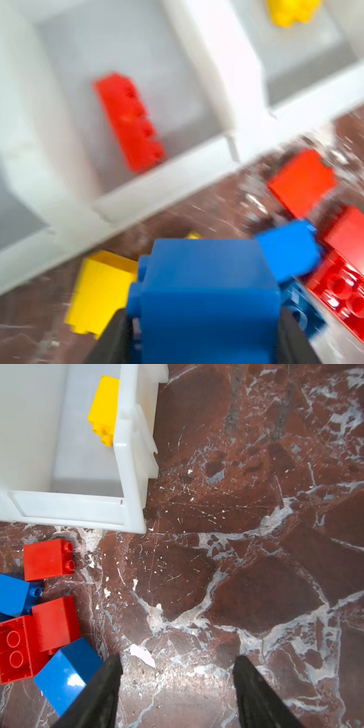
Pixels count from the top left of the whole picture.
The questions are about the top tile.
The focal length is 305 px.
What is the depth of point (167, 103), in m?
0.24
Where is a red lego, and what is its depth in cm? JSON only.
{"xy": [131, 122], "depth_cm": 20.3}
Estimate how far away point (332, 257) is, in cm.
20.5
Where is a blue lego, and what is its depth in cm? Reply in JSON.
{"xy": [208, 294], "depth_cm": 8.2}
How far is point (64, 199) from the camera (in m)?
0.17
